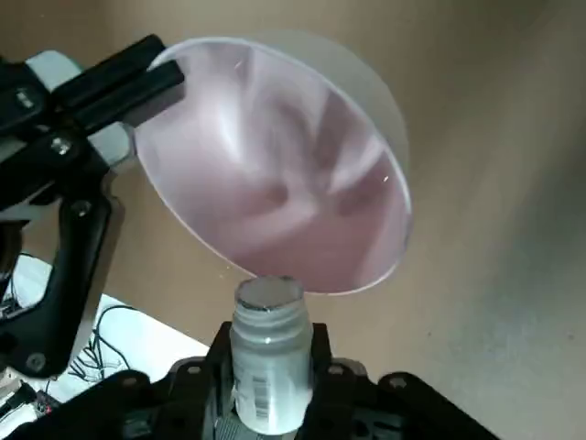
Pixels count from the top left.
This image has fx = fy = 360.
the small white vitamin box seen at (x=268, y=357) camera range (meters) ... 0.124
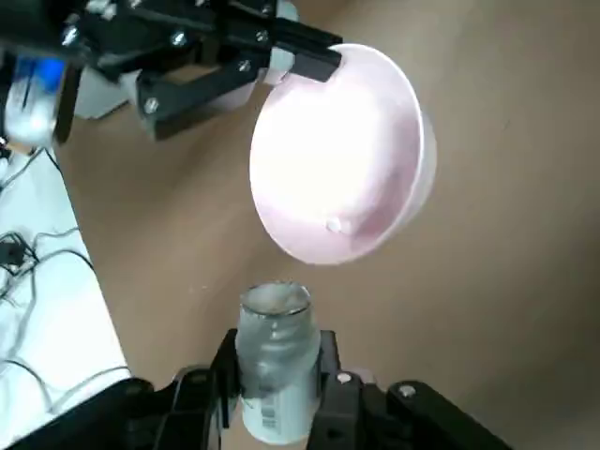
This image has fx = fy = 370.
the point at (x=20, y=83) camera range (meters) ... 0.194
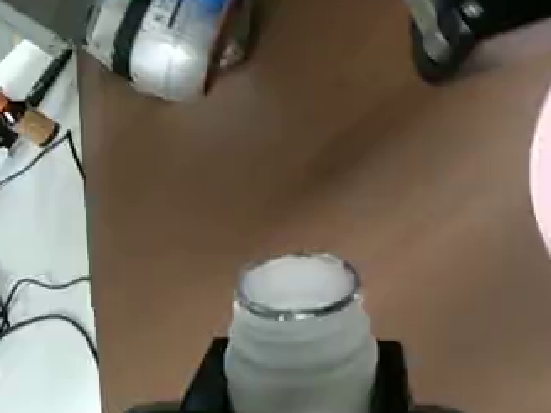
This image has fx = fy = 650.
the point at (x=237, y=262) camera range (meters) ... 0.620
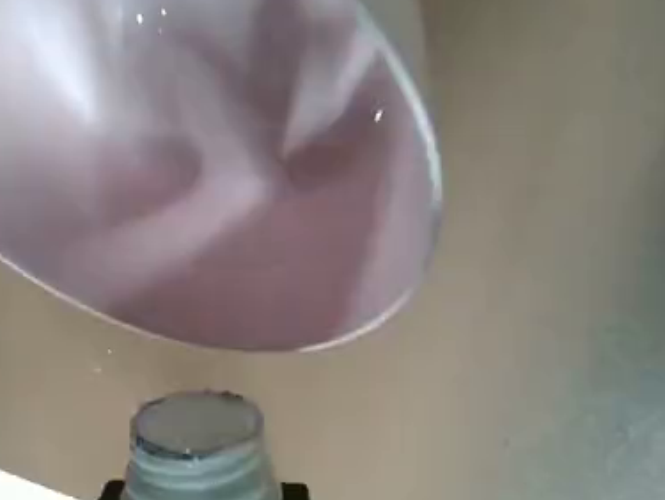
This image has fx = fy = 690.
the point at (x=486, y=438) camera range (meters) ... 0.458
